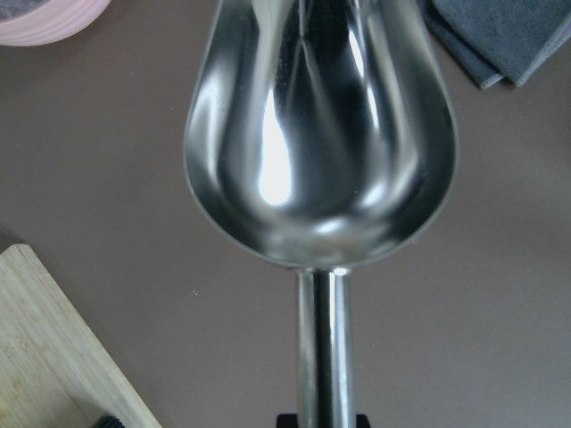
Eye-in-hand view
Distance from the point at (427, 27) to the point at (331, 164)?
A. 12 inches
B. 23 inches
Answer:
A
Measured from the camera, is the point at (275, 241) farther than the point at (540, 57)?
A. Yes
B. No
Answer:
B
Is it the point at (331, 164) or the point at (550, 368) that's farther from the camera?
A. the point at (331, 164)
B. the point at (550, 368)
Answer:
B
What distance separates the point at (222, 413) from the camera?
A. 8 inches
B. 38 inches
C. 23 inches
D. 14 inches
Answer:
D
